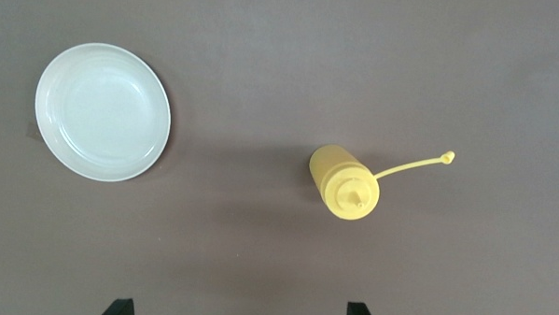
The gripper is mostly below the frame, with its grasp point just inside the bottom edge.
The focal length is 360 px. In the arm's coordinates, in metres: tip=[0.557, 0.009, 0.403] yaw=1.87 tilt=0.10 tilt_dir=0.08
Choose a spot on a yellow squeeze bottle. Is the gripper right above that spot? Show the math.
Yellow squeeze bottle: pixel (346, 184)
Where the gripper would land: (263, 161)
Offset right in the image ≈ 0.095 m
Offset up in the image ≈ 0.002 m
Image right, in the arm's axes = (cos(yaw), sin(yaw)) = (cos(1.87), sin(1.87)) = (-0.295, 0.956)
Image up, in the arm's axes = (-sin(yaw), cos(yaw)) = (-0.956, -0.295)
Move = offset right × image right + offset up × image up = 0.095 × (-0.295, 0.956) + 0.002 × (-0.956, -0.295) = (-0.030, 0.090) m
Goal = tip + move = (0.557, 0.009) + (-0.030, 0.090) = (0.527, 0.099) m
Length of the move = √((-0.030)² + 0.090²) = 0.095 m
Lined up (within 0.02 m)? 0.095 ≥ 0.02, so no
